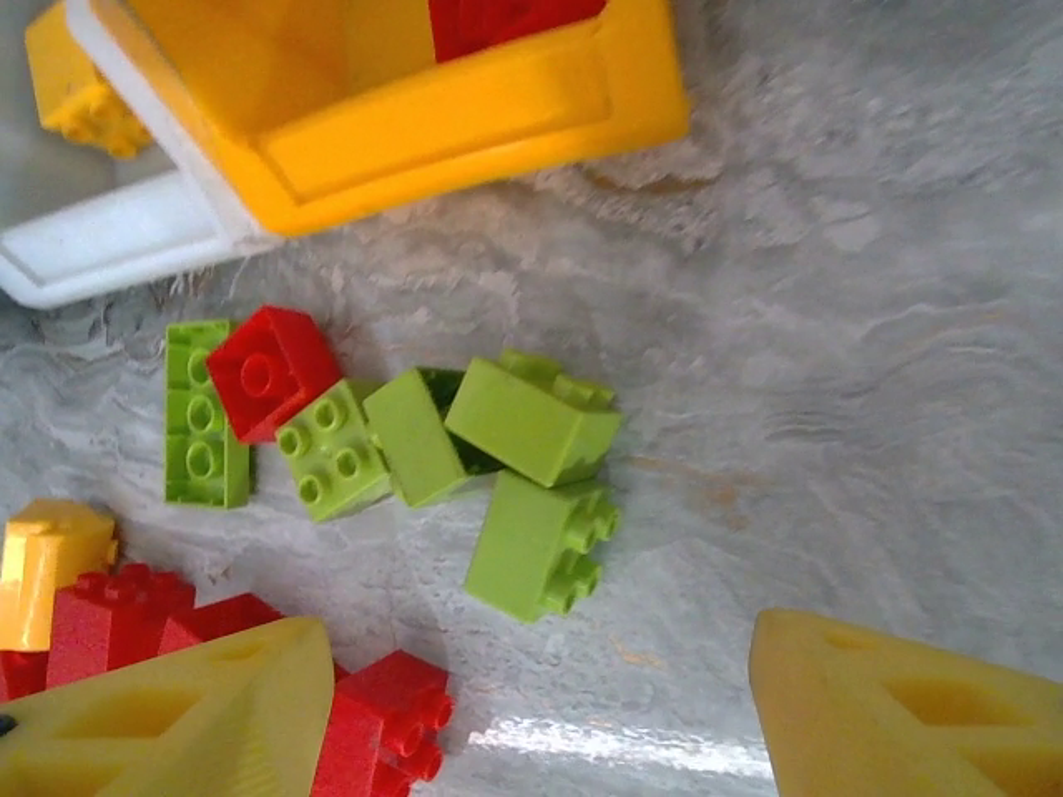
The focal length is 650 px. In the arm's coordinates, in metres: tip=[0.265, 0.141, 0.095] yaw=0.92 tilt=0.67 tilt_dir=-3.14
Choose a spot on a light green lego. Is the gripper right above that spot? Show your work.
Light green lego: at (540, 547)
Spot straight below the gripper: (677, 557)
Gap right in the image ~ -0.024 m
Gap up in the image ~ 0.005 m
Image right, in the arm's axes = (cos(yaw), sin(yaw)) = (cos(0.92), sin(0.92)) = (0.606, 0.796)
Image up, in the arm's axes = (-sin(yaw), cos(yaw)) = (-0.796, 0.606)
Move = gap right * image right + gap up * image up = -0.024 * (0.606, 0.796) + 0.005 * (-0.796, 0.606) = (-0.019, -0.016) m
New position = tip + move = (0.265, 0.141) + (-0.019, -0.016) = (0.246, 0.125) m
Length of the move = sqrt((-0.019)**2 + (-0.016)**2) = 0.025 m
Lined up (within 0.02 m)? 0.025 >= 0.02, so no
